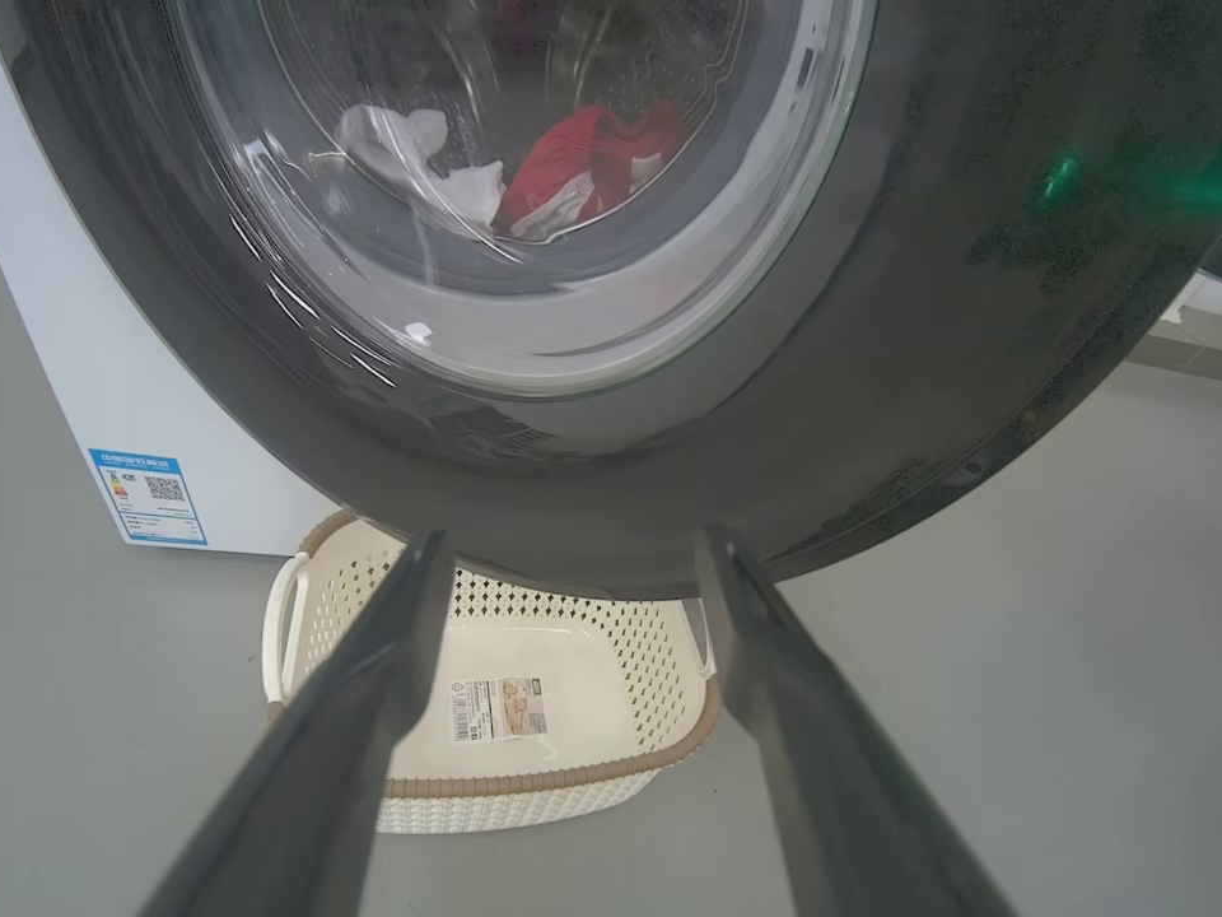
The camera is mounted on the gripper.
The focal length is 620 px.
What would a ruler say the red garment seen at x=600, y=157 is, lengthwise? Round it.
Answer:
End to end, the red garment seen at x=600, y=157 spans about 14 cm.
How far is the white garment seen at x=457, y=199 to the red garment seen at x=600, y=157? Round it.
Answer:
The straight-line distance between the white garment seen at x=457, y=199 and the red garment seen at x=600, y=157 is 11 cm.
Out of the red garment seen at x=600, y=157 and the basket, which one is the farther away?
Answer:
Between the red garment seen at x=600, y=157 and the basket, the one lying at greater depth is the basket.
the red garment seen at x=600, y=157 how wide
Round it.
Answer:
The red garment seen at x=600, y=157 has a width of 7 cm.
